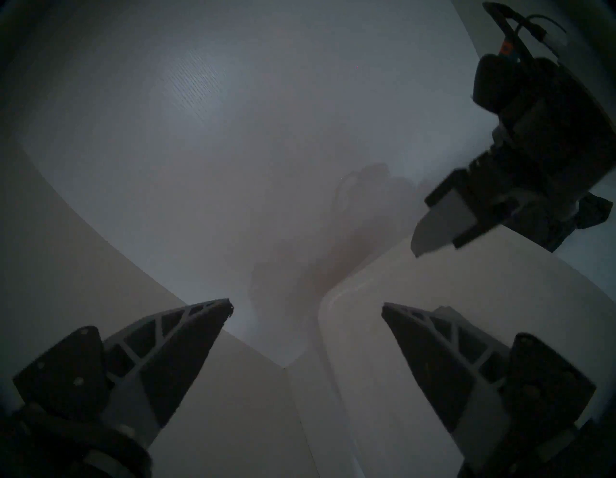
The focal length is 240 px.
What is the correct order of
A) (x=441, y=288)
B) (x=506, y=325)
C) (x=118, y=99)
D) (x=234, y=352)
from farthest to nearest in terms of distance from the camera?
(x=234, y=352)
(x=118, y=99)
(x=441, y=288)
(x=506, y=325)

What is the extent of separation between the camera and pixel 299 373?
24.04 inches

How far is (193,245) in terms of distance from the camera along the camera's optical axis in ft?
1.496

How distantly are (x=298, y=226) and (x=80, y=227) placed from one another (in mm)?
417

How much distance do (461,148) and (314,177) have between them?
42.6cm

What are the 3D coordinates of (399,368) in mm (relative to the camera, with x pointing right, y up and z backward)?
(107, -150, -253)

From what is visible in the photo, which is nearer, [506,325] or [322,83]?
[506,325]

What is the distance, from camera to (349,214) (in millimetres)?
546

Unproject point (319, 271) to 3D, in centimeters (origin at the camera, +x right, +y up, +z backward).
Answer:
(3.3, -8.2, -57.4)

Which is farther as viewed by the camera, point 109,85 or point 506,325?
point 109,85

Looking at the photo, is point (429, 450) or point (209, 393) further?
point (209, 393)

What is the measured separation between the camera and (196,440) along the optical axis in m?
0.263

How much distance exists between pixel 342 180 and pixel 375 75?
0.750 feet

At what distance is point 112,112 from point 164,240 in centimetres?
24.7

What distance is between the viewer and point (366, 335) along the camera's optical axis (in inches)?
12.13

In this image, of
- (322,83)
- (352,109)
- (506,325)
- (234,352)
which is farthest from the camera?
(234,352)

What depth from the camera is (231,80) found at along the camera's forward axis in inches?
14.81

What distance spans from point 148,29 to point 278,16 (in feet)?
0.746

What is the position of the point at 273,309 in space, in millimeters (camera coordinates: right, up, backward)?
(-81, -178, -571)

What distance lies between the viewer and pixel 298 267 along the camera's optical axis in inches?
21.72

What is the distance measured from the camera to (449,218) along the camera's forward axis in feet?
0.527

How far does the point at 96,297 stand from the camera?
29.3 cm

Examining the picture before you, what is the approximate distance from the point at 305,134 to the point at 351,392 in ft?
1.426
